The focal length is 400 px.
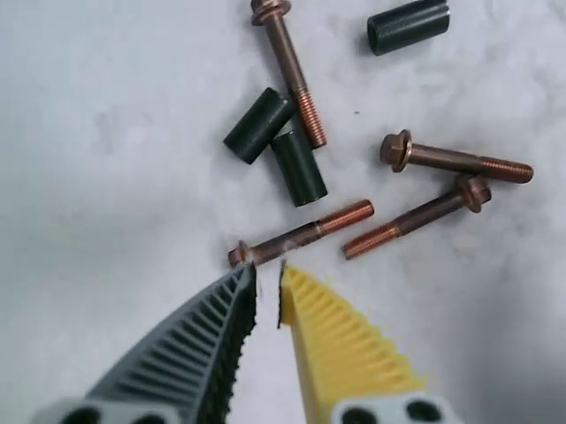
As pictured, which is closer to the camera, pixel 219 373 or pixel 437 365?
pixel 219 373

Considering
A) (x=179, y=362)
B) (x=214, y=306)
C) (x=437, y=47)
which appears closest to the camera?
(x=179, y=362)

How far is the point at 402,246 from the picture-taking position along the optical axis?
8.09 inches

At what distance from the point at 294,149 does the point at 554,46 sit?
13.9 cm

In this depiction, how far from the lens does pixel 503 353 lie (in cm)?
20.8

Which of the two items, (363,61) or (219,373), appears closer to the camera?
(219,373)

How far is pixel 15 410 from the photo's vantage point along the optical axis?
0.703 feet

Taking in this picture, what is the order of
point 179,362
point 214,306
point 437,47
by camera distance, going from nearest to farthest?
point 179,362 < point 214,306 < point 437,47

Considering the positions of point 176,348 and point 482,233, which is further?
point 482,233

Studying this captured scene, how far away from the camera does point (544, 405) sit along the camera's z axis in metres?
0.21

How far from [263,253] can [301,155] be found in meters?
0.05

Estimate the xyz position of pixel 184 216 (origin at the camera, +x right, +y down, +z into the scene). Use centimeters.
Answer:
(-5.2, 0.2, 20.7)

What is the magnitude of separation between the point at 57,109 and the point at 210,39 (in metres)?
0.09

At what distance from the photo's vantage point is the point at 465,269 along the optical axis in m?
0.21

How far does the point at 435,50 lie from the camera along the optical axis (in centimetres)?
19.8

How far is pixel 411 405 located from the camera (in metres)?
0.07

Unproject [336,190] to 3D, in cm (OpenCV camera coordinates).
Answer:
(2.7, -1.1, 20.4)

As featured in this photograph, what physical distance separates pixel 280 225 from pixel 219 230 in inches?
1.25

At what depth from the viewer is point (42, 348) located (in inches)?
8.36

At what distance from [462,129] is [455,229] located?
0.05 meters

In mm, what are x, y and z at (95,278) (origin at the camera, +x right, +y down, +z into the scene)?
(-98, 35, 210)

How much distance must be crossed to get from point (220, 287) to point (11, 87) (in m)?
0.17

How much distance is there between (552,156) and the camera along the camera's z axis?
0.20 meters
